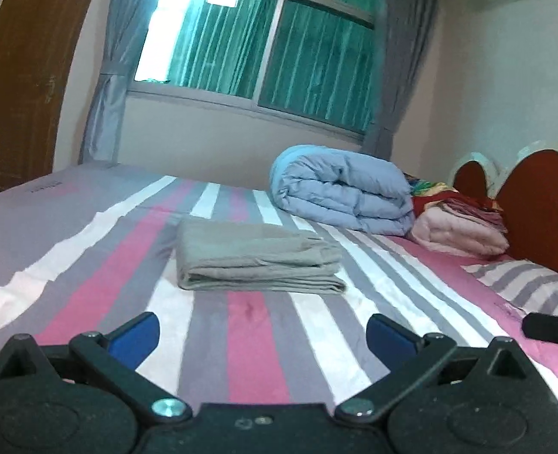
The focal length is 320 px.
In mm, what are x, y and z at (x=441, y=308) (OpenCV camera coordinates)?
(334, 163, 580)

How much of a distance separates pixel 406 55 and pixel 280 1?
913 millimetres

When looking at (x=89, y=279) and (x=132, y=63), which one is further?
(x=132, y=63)

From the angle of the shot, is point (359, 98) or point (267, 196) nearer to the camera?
point (267, 196)

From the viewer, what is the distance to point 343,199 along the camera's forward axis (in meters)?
1.132

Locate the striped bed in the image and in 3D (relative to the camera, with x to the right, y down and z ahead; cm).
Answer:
(255, 357), at (-2.4, 13.6, 31.5)

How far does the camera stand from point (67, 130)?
159.5 cm

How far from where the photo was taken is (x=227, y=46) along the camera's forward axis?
5.892ft

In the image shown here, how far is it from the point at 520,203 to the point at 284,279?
4.320ft

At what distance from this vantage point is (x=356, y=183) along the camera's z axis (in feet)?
3.696

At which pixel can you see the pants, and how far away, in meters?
(259, 260), 0.486 meters

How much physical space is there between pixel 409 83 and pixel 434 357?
7.387 feet

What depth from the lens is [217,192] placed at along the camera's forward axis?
1.212 metres

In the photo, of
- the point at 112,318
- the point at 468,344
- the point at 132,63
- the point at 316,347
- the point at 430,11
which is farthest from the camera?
the point at 430,11

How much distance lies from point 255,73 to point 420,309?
1.793 m

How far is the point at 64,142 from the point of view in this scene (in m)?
1.608

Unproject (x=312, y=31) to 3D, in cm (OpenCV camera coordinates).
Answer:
(23.5, -132.6, 187.6)

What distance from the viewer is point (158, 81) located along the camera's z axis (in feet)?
5.610

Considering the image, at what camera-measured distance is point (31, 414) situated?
0.043 metres
